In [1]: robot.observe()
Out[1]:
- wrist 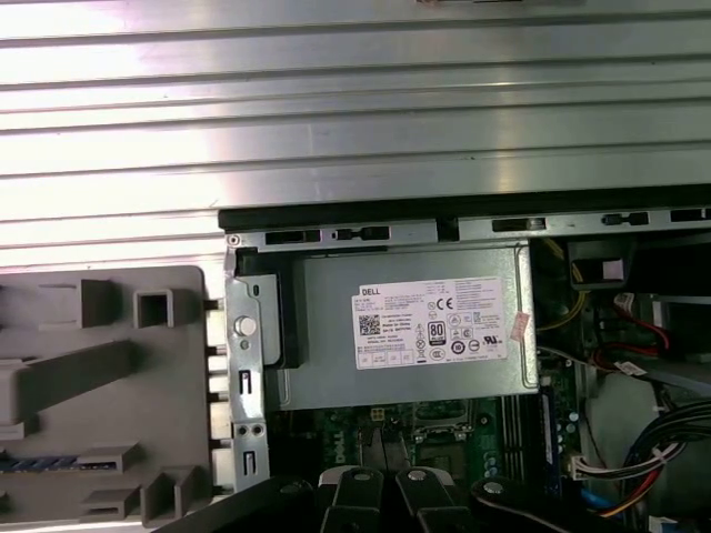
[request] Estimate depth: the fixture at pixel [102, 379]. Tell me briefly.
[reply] Roughly 32.9 centimetres.
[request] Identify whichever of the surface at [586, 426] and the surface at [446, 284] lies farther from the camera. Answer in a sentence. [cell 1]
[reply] My answer is the surface at [586, 426].
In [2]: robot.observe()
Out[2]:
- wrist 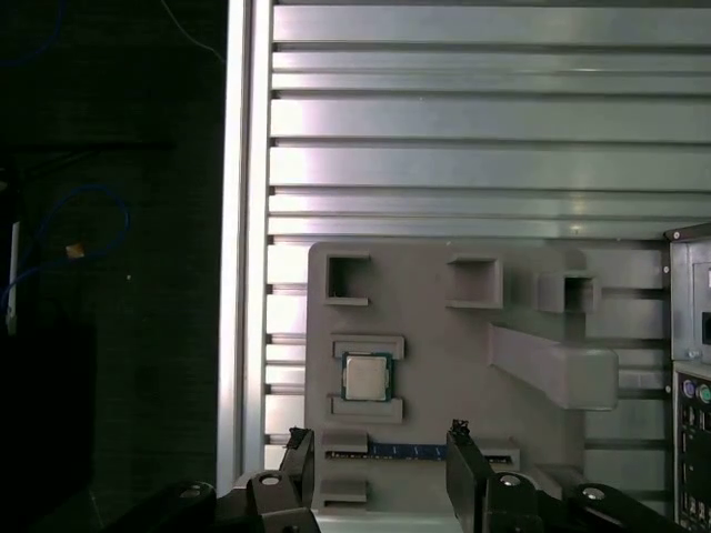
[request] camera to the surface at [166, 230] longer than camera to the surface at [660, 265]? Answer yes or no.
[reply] yes
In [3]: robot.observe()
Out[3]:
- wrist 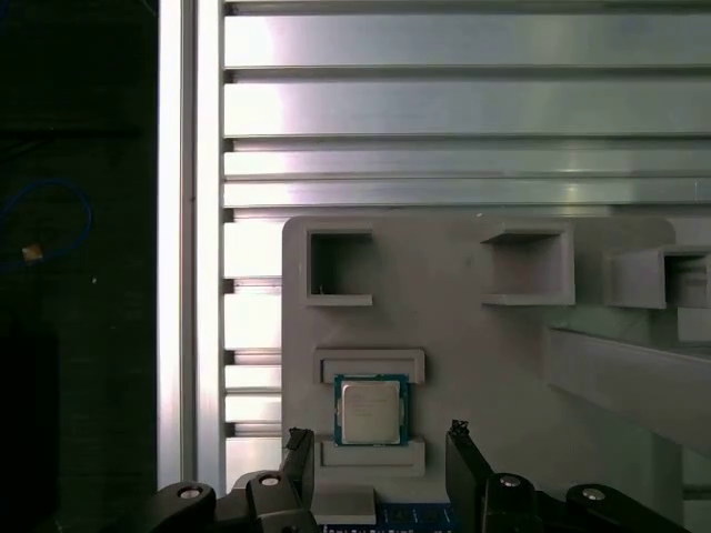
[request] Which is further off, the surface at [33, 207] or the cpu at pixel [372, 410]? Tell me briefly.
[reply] Farther: the surface at [33, 207]
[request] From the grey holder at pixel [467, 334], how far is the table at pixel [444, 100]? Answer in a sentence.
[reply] I'd say 13.3 centimetres.
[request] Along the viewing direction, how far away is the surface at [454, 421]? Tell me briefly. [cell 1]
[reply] Roughly 35.9 centimetres.
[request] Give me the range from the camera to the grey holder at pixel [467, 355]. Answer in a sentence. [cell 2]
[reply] It's 34.3 centimetres away.
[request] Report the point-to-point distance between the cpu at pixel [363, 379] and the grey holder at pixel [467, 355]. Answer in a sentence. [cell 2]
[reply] I get 8.3 centimetres.
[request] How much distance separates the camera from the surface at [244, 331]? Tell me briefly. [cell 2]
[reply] Approximately 35.8 centimetres.
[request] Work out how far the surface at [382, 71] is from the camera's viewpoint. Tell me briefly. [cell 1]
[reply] Somewhere near 39.0 centimetres.
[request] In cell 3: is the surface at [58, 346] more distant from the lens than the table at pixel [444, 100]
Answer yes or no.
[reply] yes
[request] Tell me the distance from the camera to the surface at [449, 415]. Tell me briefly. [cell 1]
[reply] Looks like 36.1 centimetres.
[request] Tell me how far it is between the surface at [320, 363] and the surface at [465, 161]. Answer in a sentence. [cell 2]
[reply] They're about 19.9 centimetres apart.
